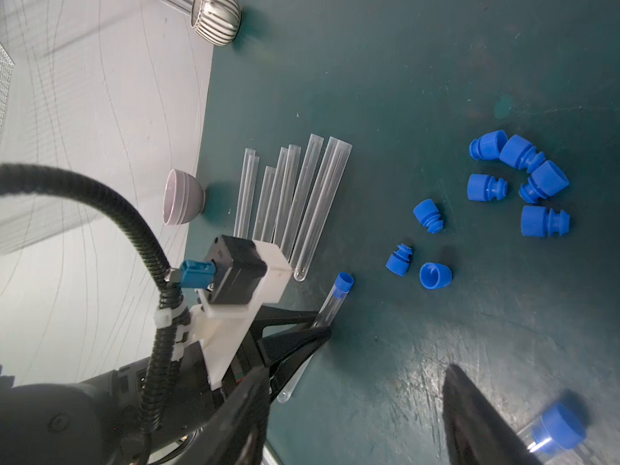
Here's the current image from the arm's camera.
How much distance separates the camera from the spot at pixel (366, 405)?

It's about 24 centimetres away.

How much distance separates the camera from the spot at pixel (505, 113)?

It's about 17 centimetres away.

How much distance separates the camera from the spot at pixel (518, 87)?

It's about 16 centimetres away.

